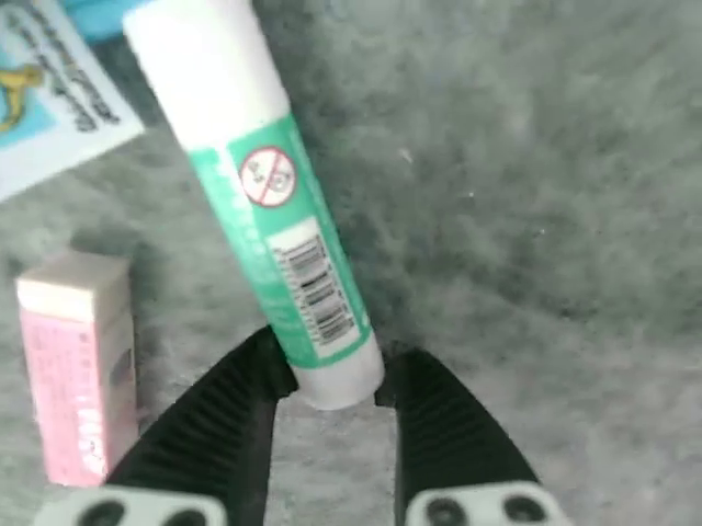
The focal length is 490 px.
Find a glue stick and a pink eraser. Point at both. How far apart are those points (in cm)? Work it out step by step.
Glue stick: pixel (273, 197), depth ≈ 8.8 cm
Pink eraser: pixel (77, 373), depth ≈ 10.5 cm
Gap across the image ≈ 5.7 cm
Depth gap = 10.5 - 8.8 = 1.7 cm
Total distance = √(gap across the image² + depth gap²) = √(5.7² + 1.7²) = 5.9 cm
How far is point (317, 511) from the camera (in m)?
0.15
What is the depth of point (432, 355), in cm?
12.0
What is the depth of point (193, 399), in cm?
9.8
